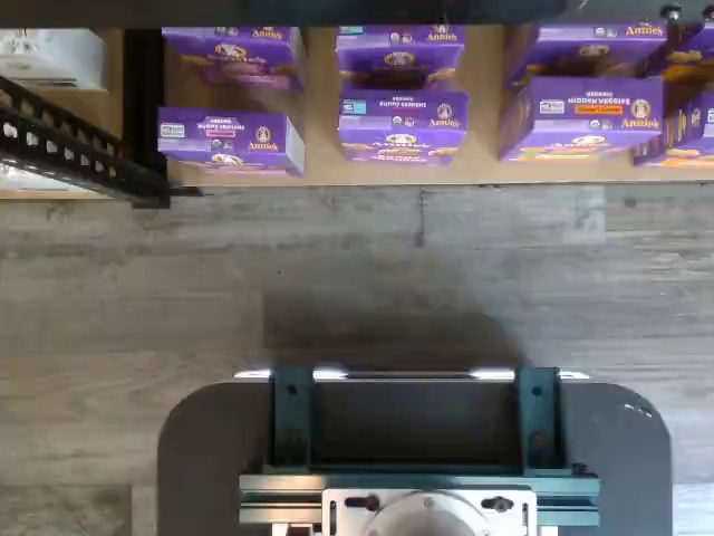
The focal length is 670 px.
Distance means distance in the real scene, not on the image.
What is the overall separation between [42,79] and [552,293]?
75.8 centimetres

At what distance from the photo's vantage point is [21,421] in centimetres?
104.0

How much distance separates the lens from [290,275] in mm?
1020

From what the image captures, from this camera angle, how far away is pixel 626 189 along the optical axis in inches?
39.60

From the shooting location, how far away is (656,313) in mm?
1004

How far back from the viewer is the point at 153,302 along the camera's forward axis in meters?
1.028

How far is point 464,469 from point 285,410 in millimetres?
179

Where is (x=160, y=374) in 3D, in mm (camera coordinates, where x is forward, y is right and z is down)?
(1030, -315, 144)

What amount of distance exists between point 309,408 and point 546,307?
490mm

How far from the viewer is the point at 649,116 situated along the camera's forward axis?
2.382 feet

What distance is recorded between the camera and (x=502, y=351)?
101.0cm

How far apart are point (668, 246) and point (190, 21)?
33.78 inches

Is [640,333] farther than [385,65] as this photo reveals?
Yes

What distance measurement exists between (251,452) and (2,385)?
575 millimetres

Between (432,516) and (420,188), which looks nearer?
(432,516)

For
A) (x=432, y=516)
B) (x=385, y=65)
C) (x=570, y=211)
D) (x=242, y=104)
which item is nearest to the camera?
(x=432, y=516)

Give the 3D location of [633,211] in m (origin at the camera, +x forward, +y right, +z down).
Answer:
(1.005, 0.396, -0.102)

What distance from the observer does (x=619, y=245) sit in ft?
3.298

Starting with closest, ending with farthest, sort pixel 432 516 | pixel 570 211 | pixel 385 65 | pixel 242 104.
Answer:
pixel 432 516, pixel 385 65, pixel 242 104, pixel 570 211

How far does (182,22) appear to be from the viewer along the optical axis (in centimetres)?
34.0

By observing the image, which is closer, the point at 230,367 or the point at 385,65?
the point at 385,65

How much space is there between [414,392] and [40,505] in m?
0.699

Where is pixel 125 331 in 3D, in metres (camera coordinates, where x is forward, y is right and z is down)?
(1.031, -0.368, 0.077)
